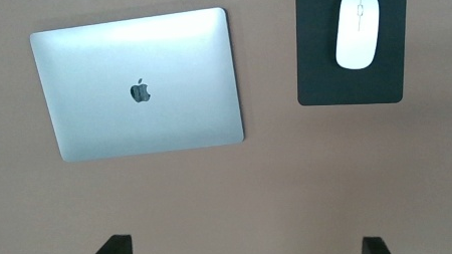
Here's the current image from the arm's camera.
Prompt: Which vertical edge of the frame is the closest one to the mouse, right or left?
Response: right

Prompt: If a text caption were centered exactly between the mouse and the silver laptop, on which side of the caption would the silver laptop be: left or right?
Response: left

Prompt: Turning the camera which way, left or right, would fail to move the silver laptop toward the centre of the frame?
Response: right

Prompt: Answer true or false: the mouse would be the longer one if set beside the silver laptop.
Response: false

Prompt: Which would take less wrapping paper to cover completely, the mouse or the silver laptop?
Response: the mouse

